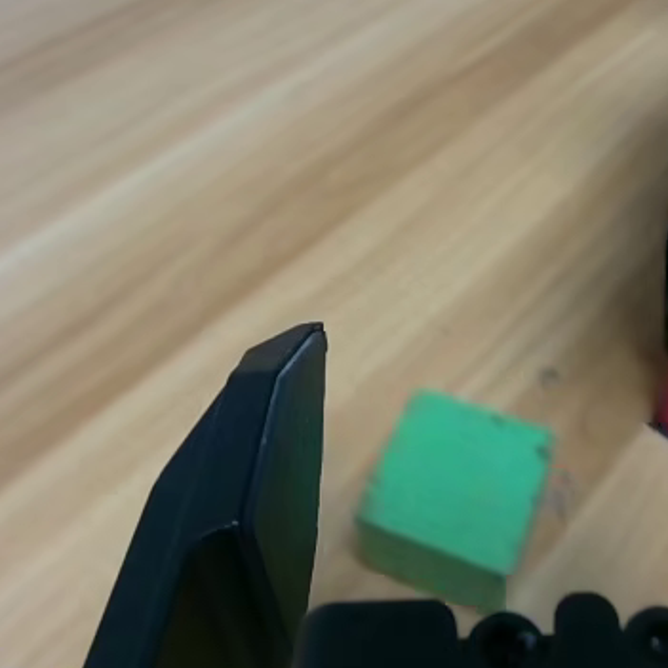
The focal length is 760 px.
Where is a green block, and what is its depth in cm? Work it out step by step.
Position in the image: (455, 486)
Edge pixels: (375, 474), (530, 525)
Size in the image = √((530 − 375)² + (525 − 474)²) = 163 px
Real size ≈ 4.0 cm
Distance = focal length × real size ÷ size in the image = 760 × 4.0 ÷ 163 = 18.7 cm
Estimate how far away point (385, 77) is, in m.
0.341
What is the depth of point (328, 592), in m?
0.201
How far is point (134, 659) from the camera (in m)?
0.063
